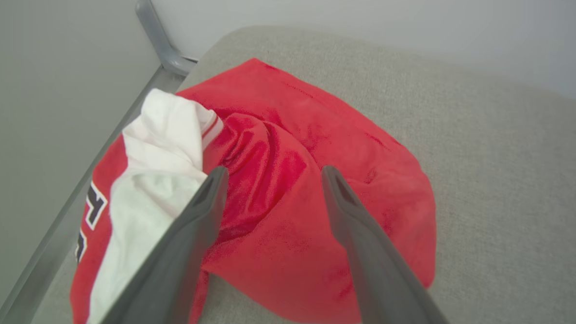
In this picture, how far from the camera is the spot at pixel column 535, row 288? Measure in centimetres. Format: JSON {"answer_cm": 18.0}
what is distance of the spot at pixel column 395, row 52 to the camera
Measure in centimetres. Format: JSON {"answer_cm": 32.5}
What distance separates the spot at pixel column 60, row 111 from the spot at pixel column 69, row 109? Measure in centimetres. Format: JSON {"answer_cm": 1.7}
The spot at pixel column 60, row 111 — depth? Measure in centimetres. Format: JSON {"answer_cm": 41.3}
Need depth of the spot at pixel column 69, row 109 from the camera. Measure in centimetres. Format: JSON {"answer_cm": 42.9}
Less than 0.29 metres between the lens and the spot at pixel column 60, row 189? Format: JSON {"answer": false}
